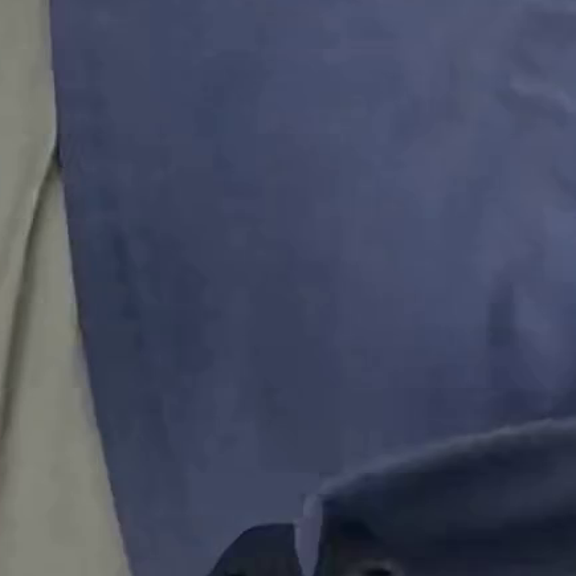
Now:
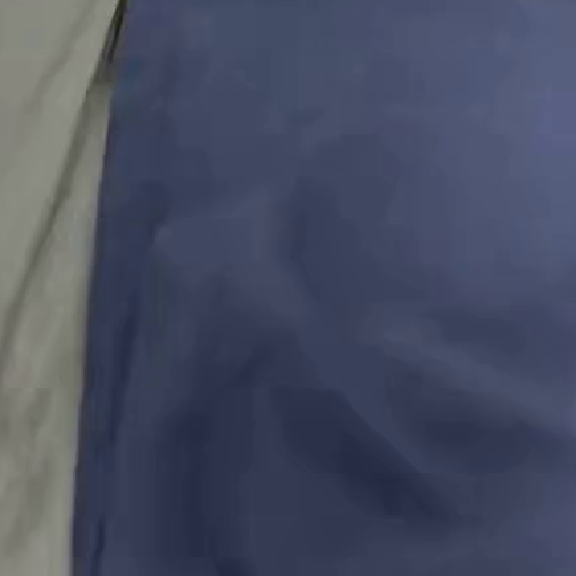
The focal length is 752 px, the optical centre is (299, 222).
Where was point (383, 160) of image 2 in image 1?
[312, 312]
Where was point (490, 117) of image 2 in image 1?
[414, 232]
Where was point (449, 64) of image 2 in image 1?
[364, 190]
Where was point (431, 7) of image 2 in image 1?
[337, 136]
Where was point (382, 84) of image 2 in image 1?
[299, 234]
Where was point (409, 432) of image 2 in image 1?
hidden
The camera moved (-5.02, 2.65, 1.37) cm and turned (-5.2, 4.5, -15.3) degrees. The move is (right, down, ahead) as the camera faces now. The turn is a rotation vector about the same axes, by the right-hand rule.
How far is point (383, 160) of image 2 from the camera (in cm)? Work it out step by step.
Same point in image 1: (312, 312)
Lens distortion: small
Corrected for the turn = (312, 312) rotated by (5.2, -4.5, 15.3) degrees = (239, 237)
Parallax in x = 239 - 383 = -144 px
Pixels from centre = 239 - 299 = -60 px
Depth = (focal length * move right - pixels from centre * move ahead) / parallax = (752 * (-5.02) - (-60) * 1.37) / (-144) = (-3775.04 - (-82.2)) / (-144) = -3692.84 / (-144) = 25.6 cm
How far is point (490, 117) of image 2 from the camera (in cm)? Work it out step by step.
Same point in image 1: (414, 232)
Lens distortion: small
Corrected for the turn = (414, 232) rotated by (5.2, -4.5, 15.3) degrees = (357, 187)
Parallax in x = 357 - 490 = -133 px
Pixels from centre = 357 - 299 = 58 px
Depth = (focal length * move right - pixels from centre * move ahead) / parallax = (752 * (-5.02) - 58 * 1.37) / (-133) = (-3775.04 - 79.46) / (-133) = -3854.5 / (-133) = 29.0 cm
